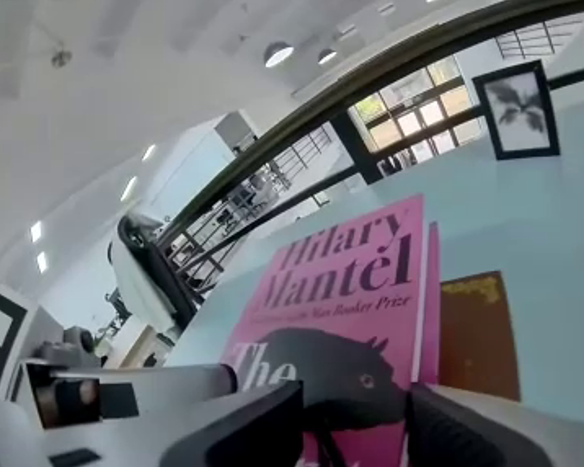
Measured from the camera, pixel 452,371 is 0.4ft away.
Comparing pixel 265,244 and the brown book near 478,338, the more distant object is pixel 265,244.
Pixel 482,51 lies at a distance from the brown book near 478,338 of about 24.6ft.
Judging by eye, pixel 152,134 is 12.2ft from the camera.
Pixel 482,51 has a depth from the camera of 13.7ft.
Pixel 415,115 appears at a camera distance of 20.7ft.
Pixel 400,262 sits 0.4ft from the camera.
The z-distance from the camera to pixel 221,82 is 15.8ft.
